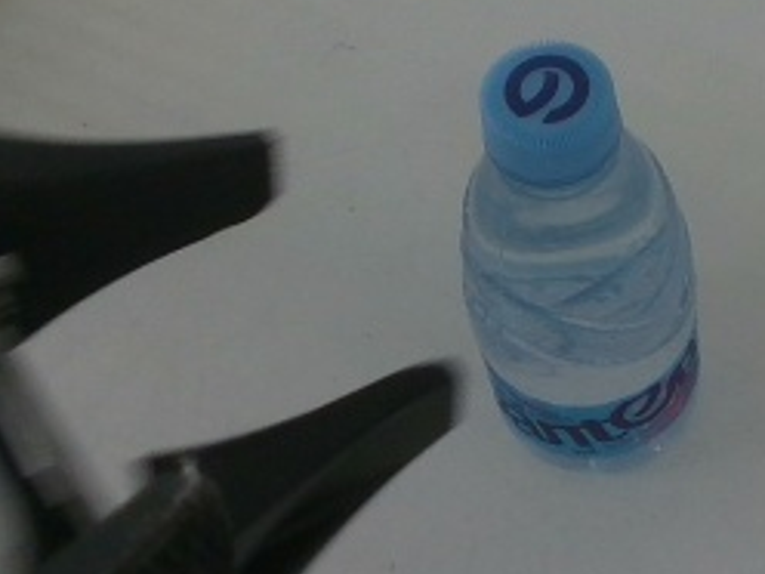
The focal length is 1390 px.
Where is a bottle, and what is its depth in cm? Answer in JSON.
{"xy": [575, 236], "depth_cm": 33.4}
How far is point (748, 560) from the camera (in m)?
0.42
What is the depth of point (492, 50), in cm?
53.2
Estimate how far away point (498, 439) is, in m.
0.45
